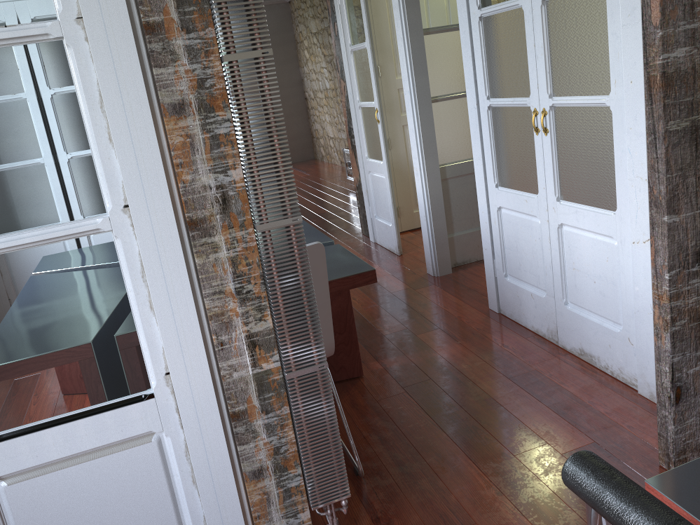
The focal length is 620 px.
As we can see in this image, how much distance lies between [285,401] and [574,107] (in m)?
1.69

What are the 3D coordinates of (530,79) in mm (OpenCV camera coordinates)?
(793, -805, 2690)

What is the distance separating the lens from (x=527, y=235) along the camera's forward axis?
304 centimetres

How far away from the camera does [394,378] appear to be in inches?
117

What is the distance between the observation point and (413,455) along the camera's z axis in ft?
7.78

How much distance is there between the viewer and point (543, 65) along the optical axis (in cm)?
258

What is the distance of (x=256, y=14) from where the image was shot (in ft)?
4.52

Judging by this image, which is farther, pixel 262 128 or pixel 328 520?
pixel 328 520

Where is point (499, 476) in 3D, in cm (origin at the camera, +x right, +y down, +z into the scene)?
(52, 74, 218)

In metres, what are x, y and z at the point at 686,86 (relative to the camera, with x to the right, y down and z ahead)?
(0.94, -0.49, 1.71)

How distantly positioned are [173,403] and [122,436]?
0.14m

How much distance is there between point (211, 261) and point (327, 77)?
8.60 meters

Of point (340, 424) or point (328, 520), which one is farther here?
point (340, 424)

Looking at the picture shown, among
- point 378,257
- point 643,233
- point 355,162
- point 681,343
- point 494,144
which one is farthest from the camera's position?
point 355,162

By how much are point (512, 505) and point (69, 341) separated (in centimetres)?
144

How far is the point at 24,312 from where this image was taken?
142 centimetres

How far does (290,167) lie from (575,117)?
1516 millimetres

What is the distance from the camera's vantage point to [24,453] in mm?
1484

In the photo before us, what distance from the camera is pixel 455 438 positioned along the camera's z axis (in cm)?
243

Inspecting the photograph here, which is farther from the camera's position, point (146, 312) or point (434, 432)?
point (434, 432)

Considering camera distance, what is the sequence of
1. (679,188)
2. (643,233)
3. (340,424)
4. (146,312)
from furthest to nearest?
(340,424), (643,233), (679,188), (146,312)

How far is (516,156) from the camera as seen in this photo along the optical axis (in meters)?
2.97

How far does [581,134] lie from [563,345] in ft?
3.39
